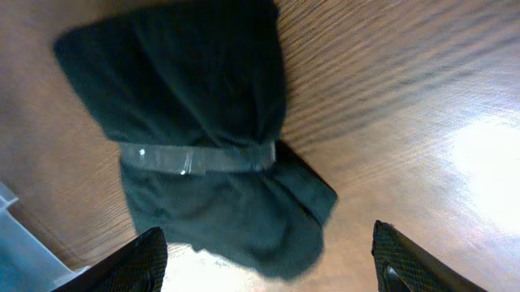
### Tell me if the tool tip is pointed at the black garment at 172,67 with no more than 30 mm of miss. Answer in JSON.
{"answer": false}

